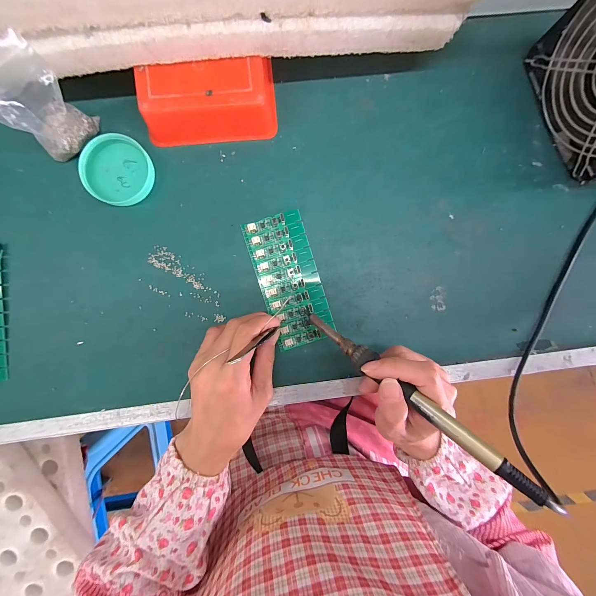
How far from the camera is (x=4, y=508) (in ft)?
1.427

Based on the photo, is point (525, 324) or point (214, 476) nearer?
point (214, 476)

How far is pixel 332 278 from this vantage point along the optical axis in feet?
0.950

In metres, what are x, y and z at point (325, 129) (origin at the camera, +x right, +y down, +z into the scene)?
(0.029, -0.179, 0.285)

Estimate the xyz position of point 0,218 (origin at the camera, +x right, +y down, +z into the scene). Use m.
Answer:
(-0.300, -0.080, 0.270)

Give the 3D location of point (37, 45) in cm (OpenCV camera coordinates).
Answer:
(-20.0, -19.5, 20.7)

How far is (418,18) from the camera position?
224 mm

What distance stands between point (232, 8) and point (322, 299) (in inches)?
9.77

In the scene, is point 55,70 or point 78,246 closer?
point 55,70

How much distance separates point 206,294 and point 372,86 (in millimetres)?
282

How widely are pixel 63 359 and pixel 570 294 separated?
54.3cm

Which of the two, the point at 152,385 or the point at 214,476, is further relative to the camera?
the point at 152,385

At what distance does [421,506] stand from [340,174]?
346mm

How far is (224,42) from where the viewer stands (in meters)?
0.220

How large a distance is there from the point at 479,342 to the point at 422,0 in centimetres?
31.3

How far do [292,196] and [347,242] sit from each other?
7.6 centimetres

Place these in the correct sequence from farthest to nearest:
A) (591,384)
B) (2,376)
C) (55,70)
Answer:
(591,384) > (2,376) > (55,70)

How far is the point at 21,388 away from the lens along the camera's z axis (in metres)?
0.276

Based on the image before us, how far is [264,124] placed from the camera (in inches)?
10.45

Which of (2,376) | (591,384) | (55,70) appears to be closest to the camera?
(55,70)

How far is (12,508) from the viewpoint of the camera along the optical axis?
437 mm

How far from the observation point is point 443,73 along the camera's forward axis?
28.6 centimetres

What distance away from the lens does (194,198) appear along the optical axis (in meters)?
0.282
